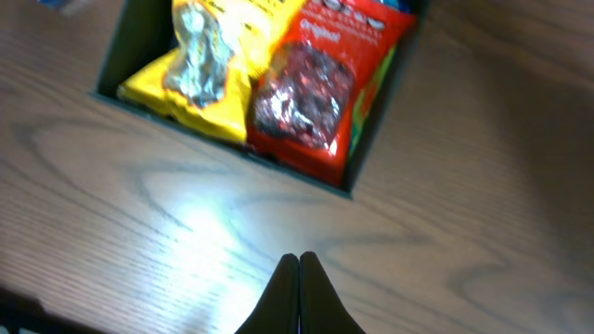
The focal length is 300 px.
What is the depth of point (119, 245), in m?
0.30
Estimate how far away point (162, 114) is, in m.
0.24
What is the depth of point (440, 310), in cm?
29.8
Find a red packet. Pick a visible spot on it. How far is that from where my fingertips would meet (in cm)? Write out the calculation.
Where the fingertips would meet: at (293, 276), depth ~ 9.5 cm
Red packet: at (341, 37), depth ~ 22.3 cm
Ahead = object depth - fingertip depth = 22.3 - 9.5 = 12.8 cm
Right of the fingertips ~ 3.5 cm
Down from the fingertips ~ -13.0 cm
Straight-line distance = sqrt(ahead**2 + right**2 + down**2) = sqrt(12.8**2 + 3.5**2 + (-13.0)**2) = 18.6 cm
